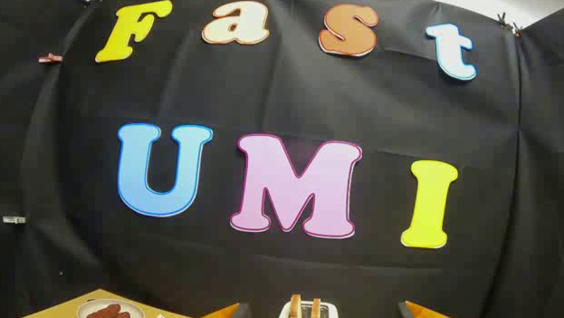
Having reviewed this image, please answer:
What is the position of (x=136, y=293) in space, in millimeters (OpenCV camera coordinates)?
(-509, 488, 808)

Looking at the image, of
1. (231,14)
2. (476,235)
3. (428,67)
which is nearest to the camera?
(476,235)

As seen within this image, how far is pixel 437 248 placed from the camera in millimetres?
730

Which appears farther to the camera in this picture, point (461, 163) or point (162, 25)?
point (162, 25)

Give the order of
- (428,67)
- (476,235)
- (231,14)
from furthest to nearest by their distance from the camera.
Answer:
(231,14), (428,67), (476,235)

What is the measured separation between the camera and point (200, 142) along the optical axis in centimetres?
85.2

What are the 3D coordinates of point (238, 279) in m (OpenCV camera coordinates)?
(-0.134, 0.385, 0.773)

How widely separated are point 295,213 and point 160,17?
979mm

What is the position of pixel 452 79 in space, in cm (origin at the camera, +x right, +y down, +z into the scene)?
(53.0, -31.1, 81.1)

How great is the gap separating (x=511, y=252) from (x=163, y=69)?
1.328 m

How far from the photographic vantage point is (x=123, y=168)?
0.871 m

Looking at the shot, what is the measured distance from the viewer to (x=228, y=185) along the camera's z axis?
2.692ft

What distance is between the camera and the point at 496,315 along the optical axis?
63.0cm

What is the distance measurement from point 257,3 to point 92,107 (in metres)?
0.726

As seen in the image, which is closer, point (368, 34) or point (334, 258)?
point (334, 258)

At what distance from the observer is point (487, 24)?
0.837 metres

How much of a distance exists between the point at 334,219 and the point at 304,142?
0.255 metres

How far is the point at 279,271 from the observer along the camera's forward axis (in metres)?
0.765

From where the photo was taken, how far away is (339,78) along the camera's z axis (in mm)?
844

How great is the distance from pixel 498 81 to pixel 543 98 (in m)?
0.178

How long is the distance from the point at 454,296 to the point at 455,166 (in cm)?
46.7

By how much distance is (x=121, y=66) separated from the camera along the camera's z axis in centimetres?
94.6

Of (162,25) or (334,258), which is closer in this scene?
(334,258)
